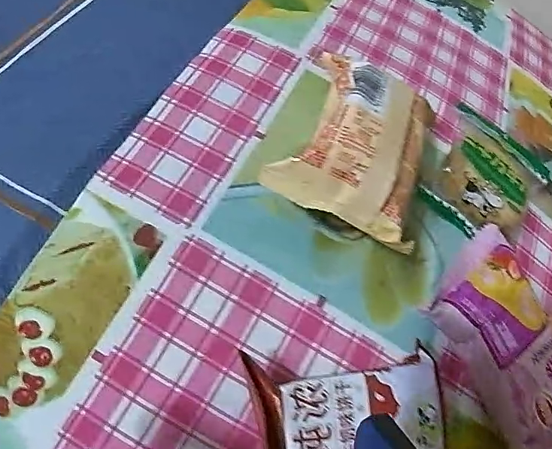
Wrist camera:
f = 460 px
the spot at 335,359 depth value: 18 cm.
the spot at 377,10 depth value: 29 cm.
the spot at 148,374 depth value: 16 cm.
